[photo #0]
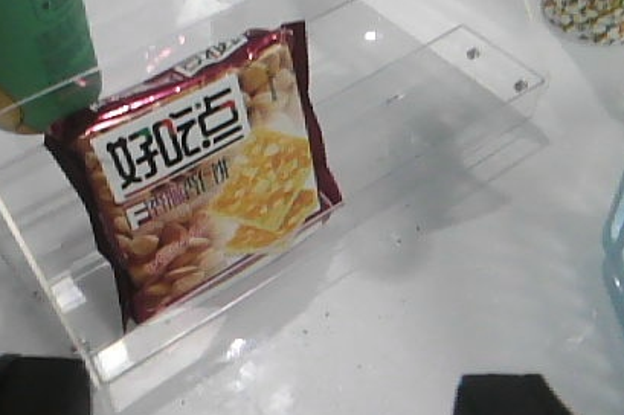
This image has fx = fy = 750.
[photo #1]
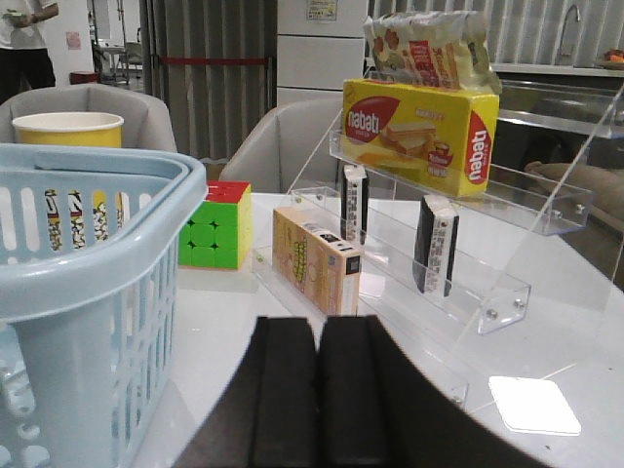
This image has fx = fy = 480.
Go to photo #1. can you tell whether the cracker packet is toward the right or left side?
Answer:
right
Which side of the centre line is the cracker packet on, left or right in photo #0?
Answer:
left
